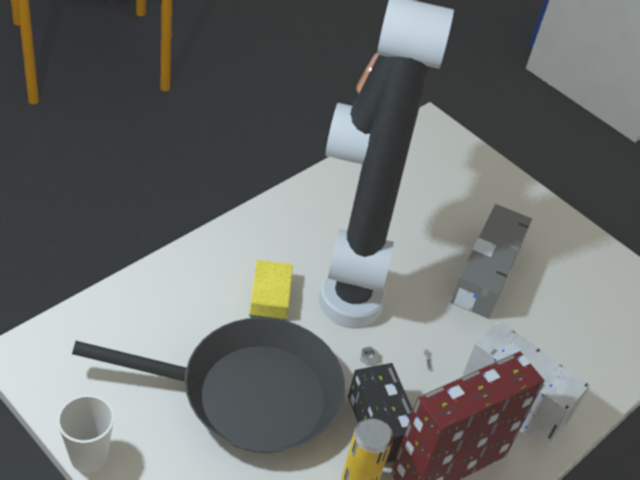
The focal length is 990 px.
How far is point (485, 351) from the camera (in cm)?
149.7
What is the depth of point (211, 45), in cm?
312.3
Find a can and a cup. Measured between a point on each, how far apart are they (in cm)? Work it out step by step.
Can: pixel (368, 450), depth ≈ 132.3 cm
Cup: pixel (86, 425), depth ≈ 139.8 cm
Gap across the image ≈ 39.4 cm
Depth gap = 139.8 - 132.3 = 7.5 cm
Distance = sqrt(gap across the image^2 + depth gap^2) = sqrt(39.4^2 + 7.5^2) = 40.1 cm
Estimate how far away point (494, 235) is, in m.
1.718
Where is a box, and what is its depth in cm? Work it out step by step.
Pixel: (468, 421)
Edge pixels: (396, 457), (538, 393)
Size in the image = sqrt((538 - 396)^2 + (457 - 393)^2) = 156 px
Actual size ≈ 21.9 cm
Depth = focal length * actual size / size in the image = 990 * 21.9 / 156 = 139.0 cm
